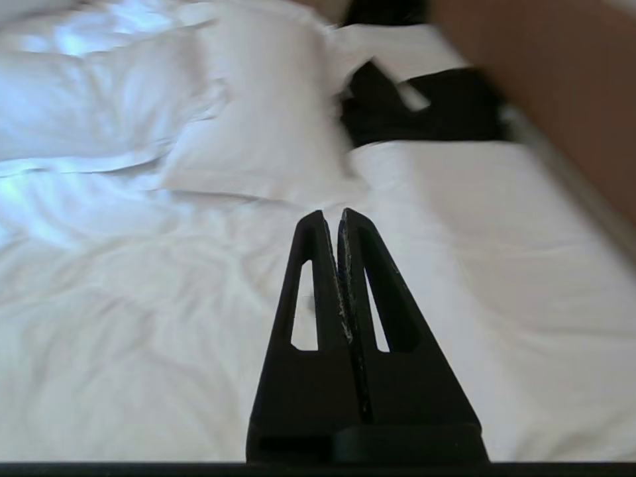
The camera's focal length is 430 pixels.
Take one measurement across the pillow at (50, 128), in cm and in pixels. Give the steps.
Actual size ≈ 29.6 cm
Edges: (42, 53), (55, 170)
Size in the image = √((55 − 42)² + (170 − 53)²) = 118 px
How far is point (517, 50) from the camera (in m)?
1.195
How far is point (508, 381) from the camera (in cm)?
59.7
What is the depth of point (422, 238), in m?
0.828
